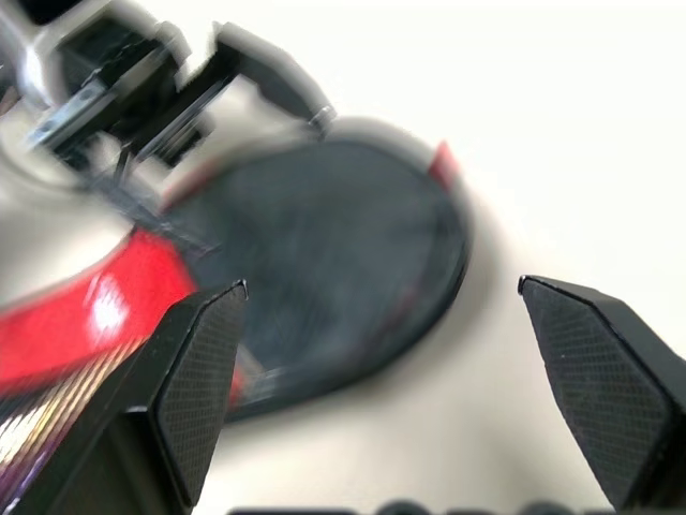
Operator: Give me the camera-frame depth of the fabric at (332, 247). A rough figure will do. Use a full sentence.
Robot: In this image, the depth of the fabric at (332, 247) is roughly 23 cm.
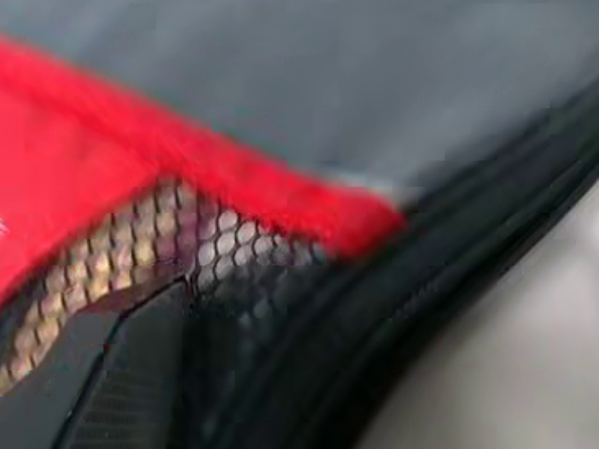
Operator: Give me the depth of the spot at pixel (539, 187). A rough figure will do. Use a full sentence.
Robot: In this image, the depth of the spot at pixel (539, 187) is roughly 12 cm.
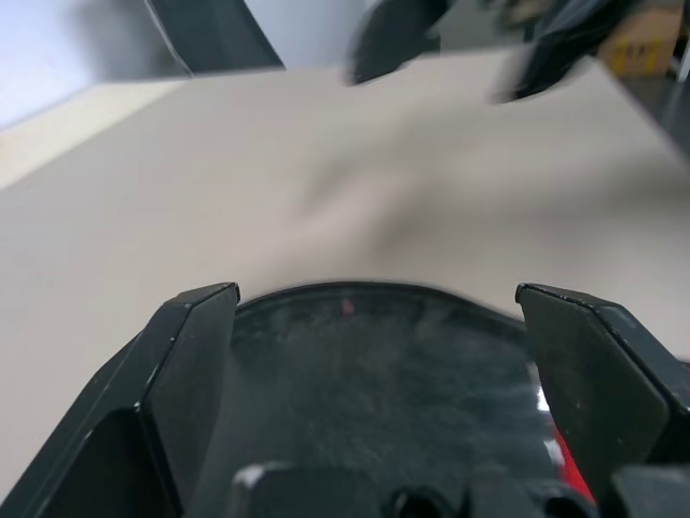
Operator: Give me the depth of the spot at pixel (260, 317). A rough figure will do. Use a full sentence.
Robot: In this image, the depth of the spot at pixel (260, 317) is roughly 22 cm.
